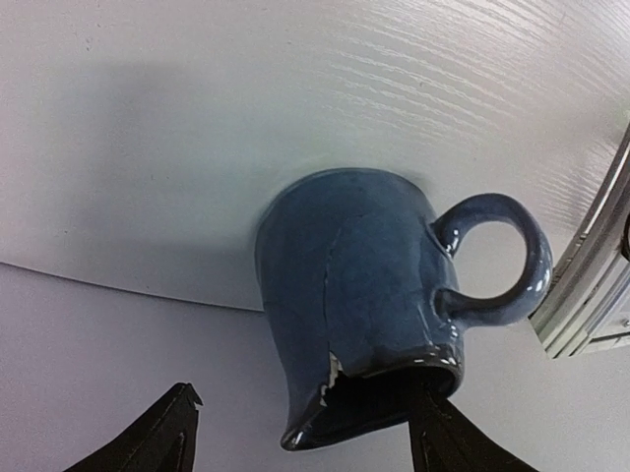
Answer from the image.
1. What's the distance to the metal rail seen at (591, 285) from the camera position?
18.8 cm
2. Which of the spot at (475, 151) and the blue cup seen at (354, 266) is at the front, depth-wise?
the blue cup seen at (354, 266)
3. the spot at (164, 268) further than 9 cm from cam
Return a boolean.
true
4. Next: the spot at (217, 230) or the spot at (309, 65), which is closer to the camera?
the spot at (309, 65)
5. What is the distance between the metal rail seen at (591, 285) and the blue cup seen at (354, 266), measured point to point?
21.8 cm
